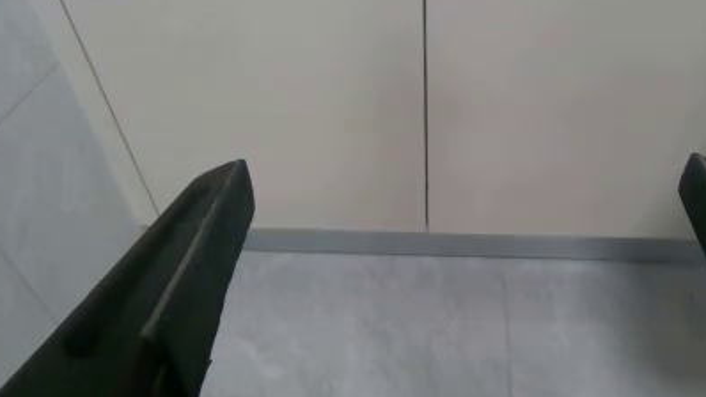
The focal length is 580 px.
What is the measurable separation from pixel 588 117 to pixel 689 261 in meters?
0.416

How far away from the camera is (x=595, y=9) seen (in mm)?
622

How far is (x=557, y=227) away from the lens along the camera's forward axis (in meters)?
0.869

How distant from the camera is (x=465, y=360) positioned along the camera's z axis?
867 millimetres

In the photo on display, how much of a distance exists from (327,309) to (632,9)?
641mm

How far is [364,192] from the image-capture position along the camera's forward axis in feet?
2.845

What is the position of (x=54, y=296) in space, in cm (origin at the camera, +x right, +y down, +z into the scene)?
(-36.8, 12.3, 76.5)

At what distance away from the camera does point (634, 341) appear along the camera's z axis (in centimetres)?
85.2

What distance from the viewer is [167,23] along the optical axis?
0.712 m

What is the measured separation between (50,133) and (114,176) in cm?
14.7

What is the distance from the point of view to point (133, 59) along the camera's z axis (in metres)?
0.752

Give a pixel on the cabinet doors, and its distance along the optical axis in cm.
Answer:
(412,38), 68.3 cm

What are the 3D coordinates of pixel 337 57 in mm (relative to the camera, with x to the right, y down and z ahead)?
(-17, -172, 714)

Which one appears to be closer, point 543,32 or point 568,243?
point 543,32

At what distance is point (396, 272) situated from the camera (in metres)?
1.017

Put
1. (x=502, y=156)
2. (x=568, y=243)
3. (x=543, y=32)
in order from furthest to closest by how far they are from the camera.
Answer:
1. (x=568, y=243)
2. (x=502, y=156)
3. (x=543, y=32)

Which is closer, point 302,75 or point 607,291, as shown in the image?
point 302,75

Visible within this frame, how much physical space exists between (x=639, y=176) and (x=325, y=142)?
44.5 cm
